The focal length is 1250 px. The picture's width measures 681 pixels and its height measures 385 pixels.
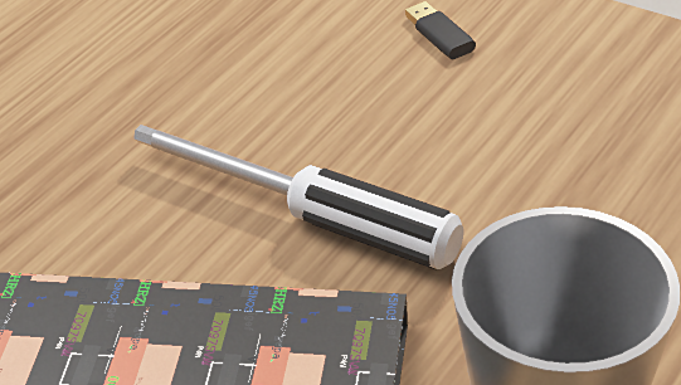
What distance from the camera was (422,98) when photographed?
1.904ft

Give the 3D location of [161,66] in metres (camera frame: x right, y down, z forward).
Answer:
(-0.088, -0.062, 0.615)

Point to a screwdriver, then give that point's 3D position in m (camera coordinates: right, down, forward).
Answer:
(337,203), at (-0.001, 0.004, 0.501)

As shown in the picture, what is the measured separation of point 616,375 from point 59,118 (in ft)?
1.076

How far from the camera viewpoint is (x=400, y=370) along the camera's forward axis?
462 millimetres

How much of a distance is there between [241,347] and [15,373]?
0.083m

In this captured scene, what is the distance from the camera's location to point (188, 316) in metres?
0.468

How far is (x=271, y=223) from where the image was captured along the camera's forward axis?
1.730ft

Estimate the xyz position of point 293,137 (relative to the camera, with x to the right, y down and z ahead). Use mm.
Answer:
(-21, -25, 567)

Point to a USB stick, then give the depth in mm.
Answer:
(441, 30), 606 mm

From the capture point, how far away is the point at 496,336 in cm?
41.6

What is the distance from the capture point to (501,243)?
39.7cm

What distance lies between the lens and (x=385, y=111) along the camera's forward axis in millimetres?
576

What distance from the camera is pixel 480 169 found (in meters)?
0.542

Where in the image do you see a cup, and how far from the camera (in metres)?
[565, 316], 0.420 metres

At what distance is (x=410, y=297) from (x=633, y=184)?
0.112 meters
